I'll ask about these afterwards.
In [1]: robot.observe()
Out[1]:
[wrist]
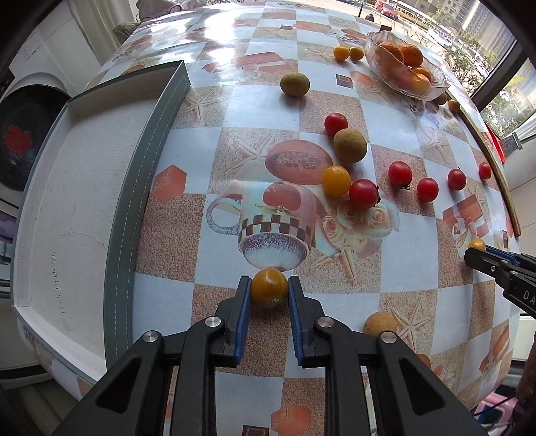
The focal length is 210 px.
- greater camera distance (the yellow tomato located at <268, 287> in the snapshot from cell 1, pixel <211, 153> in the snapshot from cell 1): Pixel <211, 153> in the snapshot from cell 1
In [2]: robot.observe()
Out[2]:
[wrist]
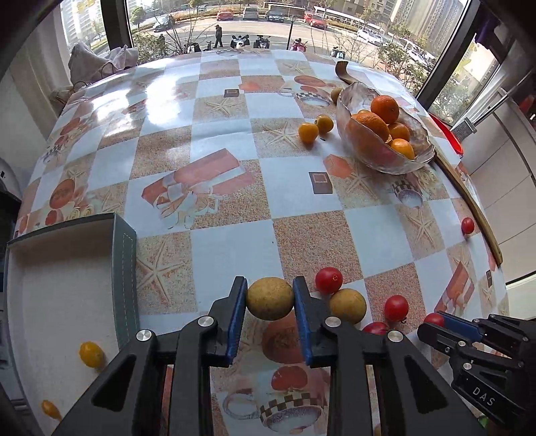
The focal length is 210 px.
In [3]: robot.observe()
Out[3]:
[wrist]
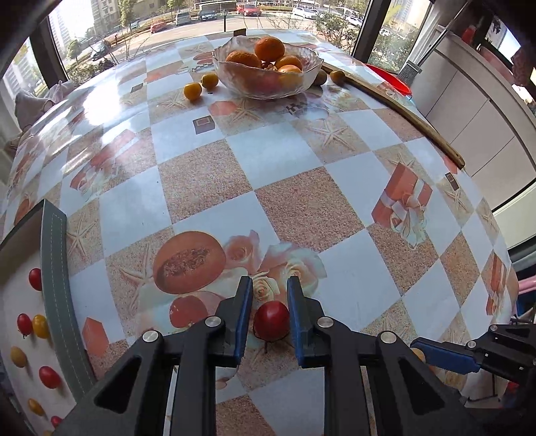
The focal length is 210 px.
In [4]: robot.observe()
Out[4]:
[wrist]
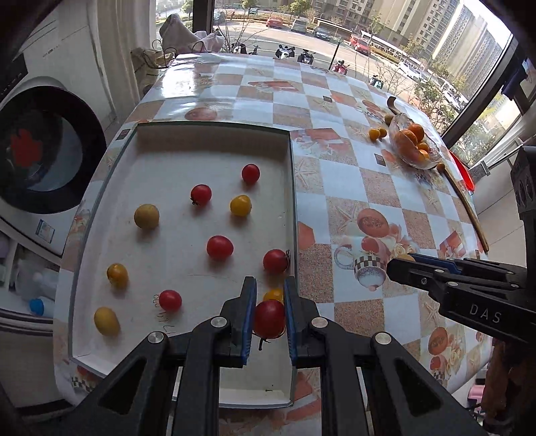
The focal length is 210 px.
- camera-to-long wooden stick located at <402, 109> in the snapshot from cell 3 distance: 22 cm
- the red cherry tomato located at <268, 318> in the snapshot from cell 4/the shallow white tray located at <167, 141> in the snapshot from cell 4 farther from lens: The shallow white tray
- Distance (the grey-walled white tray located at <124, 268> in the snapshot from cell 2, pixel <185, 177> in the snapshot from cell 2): 10 cm
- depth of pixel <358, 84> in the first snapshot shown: 18 cm
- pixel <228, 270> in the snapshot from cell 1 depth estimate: 13 cm
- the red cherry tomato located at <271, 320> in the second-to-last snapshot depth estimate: 11 cm
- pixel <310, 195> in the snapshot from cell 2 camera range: 18 cm
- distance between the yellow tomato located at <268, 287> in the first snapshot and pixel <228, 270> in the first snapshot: 4 cm
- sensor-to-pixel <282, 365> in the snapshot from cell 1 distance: 12 cm
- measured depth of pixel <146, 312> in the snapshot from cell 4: 16 cm
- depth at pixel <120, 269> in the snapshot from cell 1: 11 cm
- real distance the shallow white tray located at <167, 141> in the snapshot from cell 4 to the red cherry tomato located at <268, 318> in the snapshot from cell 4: 25 cm
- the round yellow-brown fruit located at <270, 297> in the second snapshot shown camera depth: 10 cm
